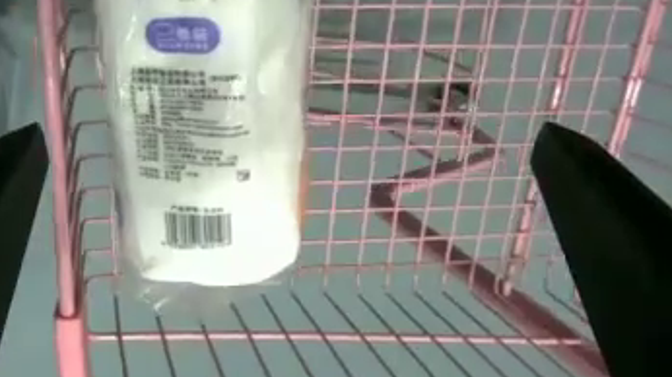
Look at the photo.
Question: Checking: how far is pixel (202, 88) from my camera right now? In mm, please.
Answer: 222 mm

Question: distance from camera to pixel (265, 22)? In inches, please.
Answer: 8.7 in

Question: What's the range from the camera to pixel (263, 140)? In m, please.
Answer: 0.239 m

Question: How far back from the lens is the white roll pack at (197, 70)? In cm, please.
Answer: 21.9 cm

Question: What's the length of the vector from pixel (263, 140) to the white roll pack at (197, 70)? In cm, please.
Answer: 3.8 cm

